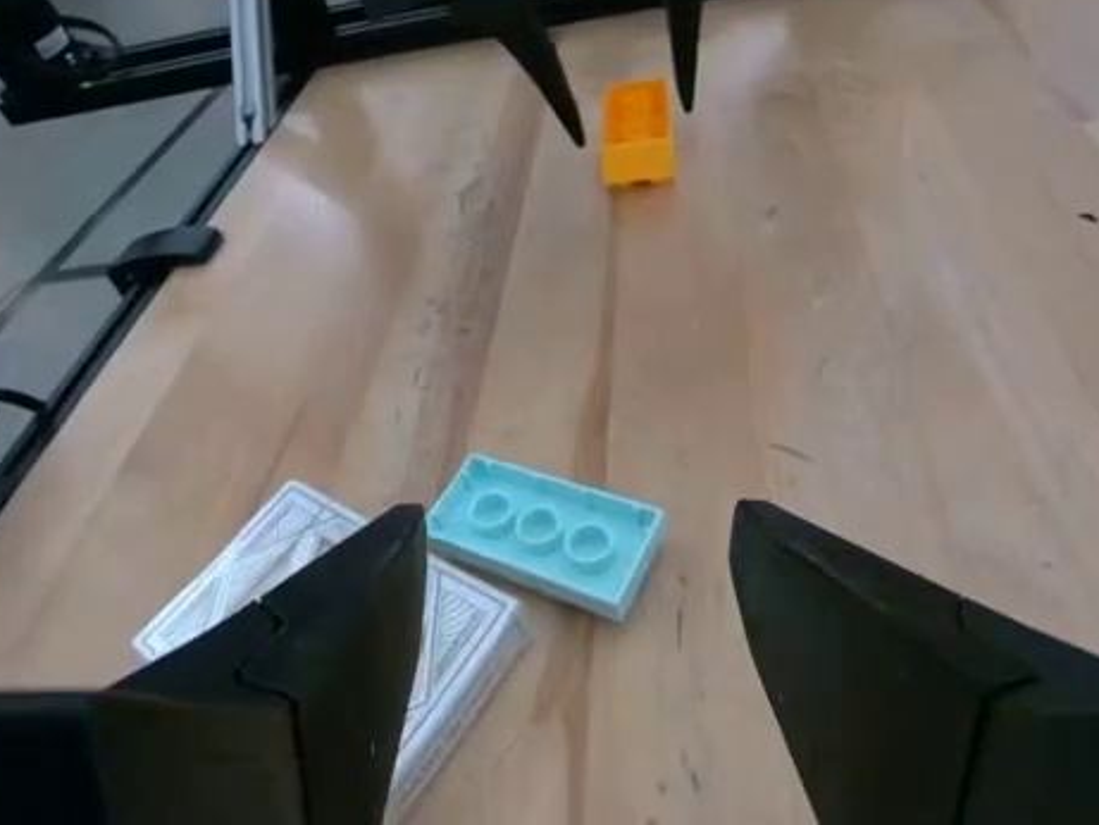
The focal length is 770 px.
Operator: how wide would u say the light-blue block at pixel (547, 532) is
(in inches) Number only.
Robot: 1.3
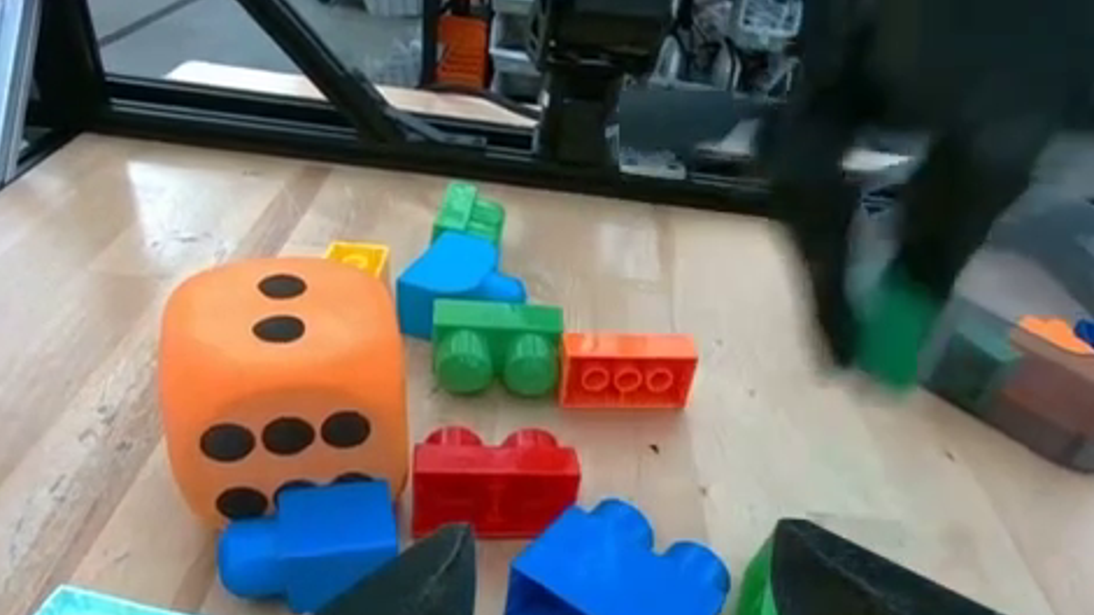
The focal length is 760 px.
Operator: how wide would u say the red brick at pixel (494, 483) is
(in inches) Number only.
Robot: 1.5
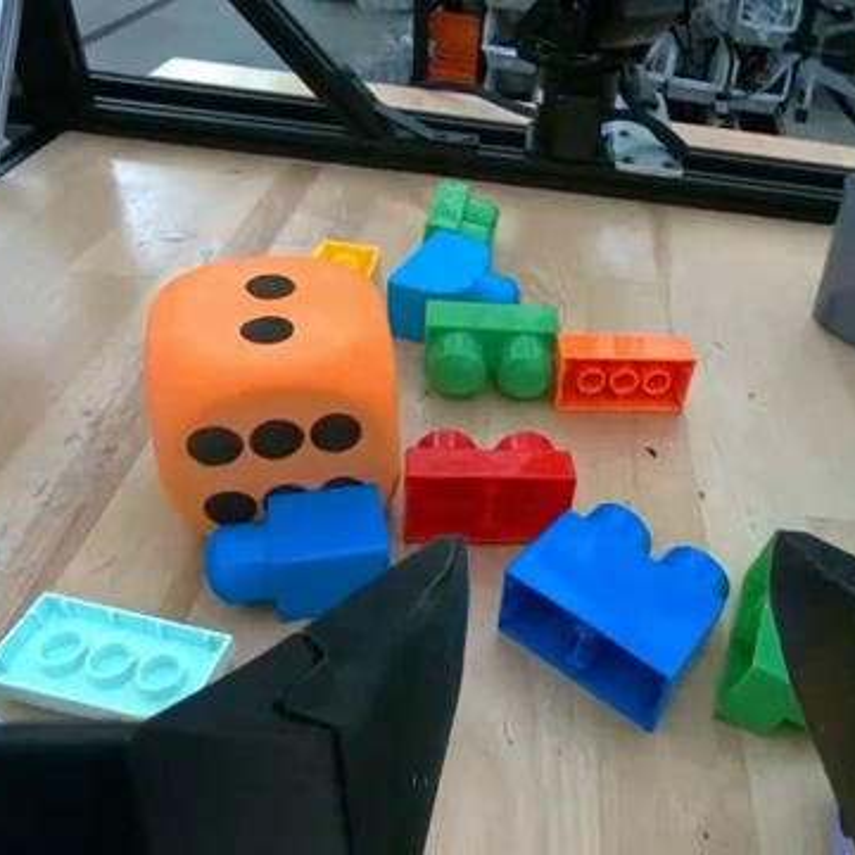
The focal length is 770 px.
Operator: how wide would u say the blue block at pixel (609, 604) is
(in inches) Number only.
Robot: 2.5
